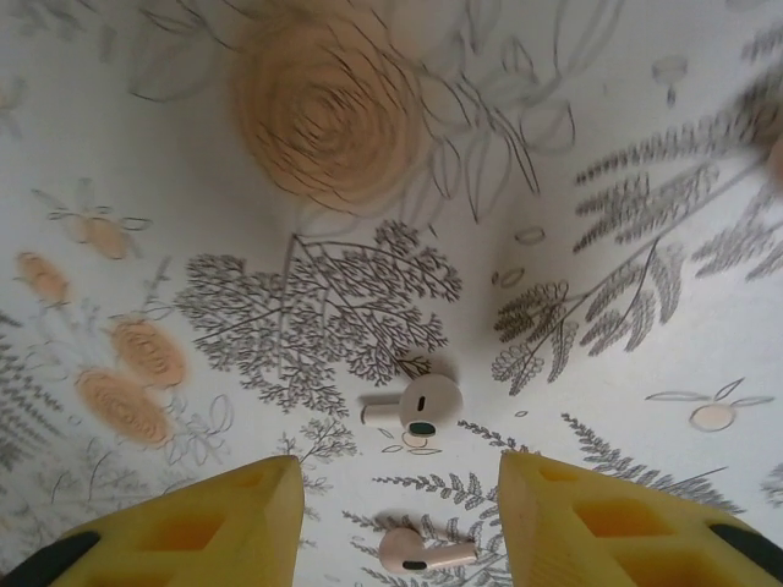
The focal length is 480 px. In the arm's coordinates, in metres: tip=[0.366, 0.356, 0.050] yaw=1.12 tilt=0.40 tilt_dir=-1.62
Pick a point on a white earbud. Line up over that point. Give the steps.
White earbud: at (404, 553)
Going straight down, the gripper lands at: (433, 397)
Gap right in the image ≈ -0.008 m
Gap up in the image ≈ -0.075 m
Image right, in the arm's axes = (cos(yaw), sin(yaw)) = (cos(1.12), sin(1.12)) = (0.436, 0.900)
Image up, in the arm's axes = (-sin(yaw), cos(yaw)) = (-0.900, 0.436)
Move = gap right * image right + gap up * image up = -0.008 * (0.436, 0.900) + (-0.075) * (-0.900, 0.436) = (0.064, -0.040) m
Target = tip + move = (0.366, 0.356) + (0.064, -0.040) = (0.430, 0.316) m
Length of the move = sqrt(0.064^2 + (-0.040)^2) = 0.075 m
Lined up to begin with (within 0.02 m)? 0.075 >= 0.02, so no
